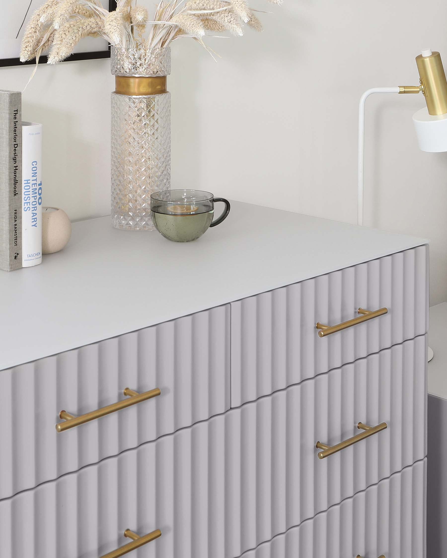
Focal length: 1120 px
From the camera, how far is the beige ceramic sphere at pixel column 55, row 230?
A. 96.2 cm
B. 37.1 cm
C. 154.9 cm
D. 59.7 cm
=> C. 154.9 cm
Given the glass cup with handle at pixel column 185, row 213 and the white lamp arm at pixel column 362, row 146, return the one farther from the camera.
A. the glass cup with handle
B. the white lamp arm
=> B. the white lamp arm
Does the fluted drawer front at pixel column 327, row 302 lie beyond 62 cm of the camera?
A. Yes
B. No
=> A. Yes
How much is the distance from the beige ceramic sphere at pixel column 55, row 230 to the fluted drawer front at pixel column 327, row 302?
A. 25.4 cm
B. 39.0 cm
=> B. 39.0 cm
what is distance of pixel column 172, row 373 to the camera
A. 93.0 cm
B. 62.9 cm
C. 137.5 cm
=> C. 137.5 cm
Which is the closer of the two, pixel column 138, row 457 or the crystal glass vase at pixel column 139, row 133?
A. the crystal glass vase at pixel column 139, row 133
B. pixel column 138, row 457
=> B. pixel column 138, row 457
